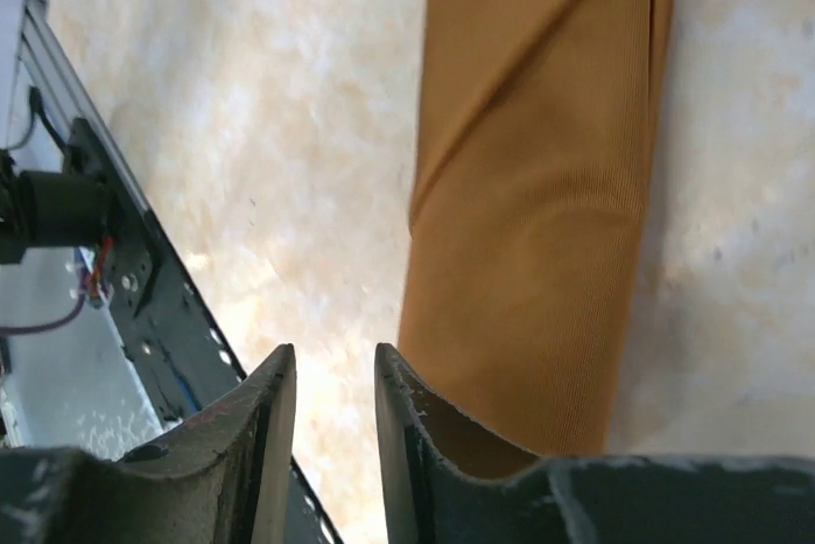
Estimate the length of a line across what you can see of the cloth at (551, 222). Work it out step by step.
Real size ~ 8.3 cm
Edge pixels: (411, 211), (640, 230)
Apparent size = sqrt((640 - 411)**2 + (230 - 211)**2) = 230 px
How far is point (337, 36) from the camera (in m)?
0.242
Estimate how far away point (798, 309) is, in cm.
13.5
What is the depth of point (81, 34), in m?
0.461
